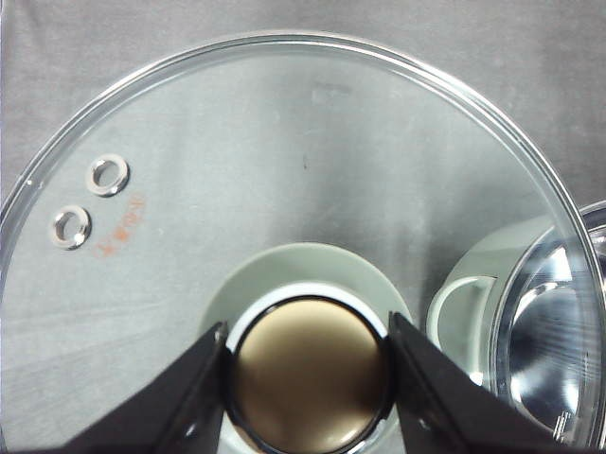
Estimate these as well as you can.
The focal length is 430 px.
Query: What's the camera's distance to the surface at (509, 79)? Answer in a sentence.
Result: The surface at (509, 79) lies at roughly 18.5 in from the camera.
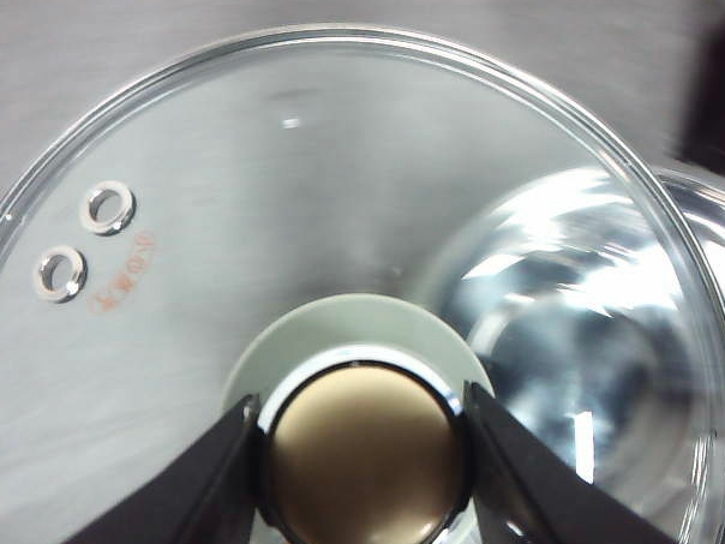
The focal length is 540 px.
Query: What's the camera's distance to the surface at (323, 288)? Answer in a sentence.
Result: The surface at (323, 288) lies at roughly 16.7 in from the camera.
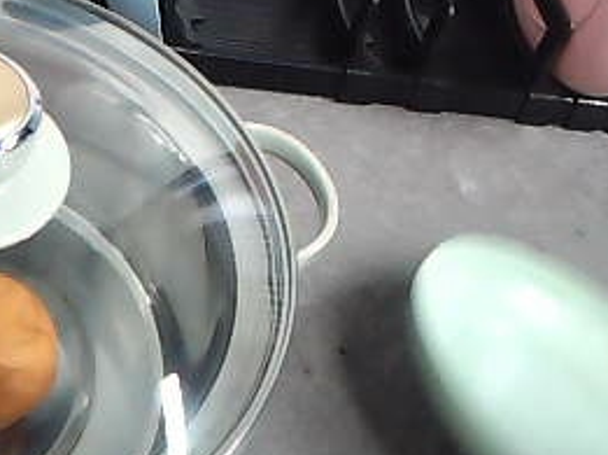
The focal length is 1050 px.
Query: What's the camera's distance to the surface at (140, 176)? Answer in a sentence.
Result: The surface at (140, 176) lies at roughly 16.9 in from the camera.
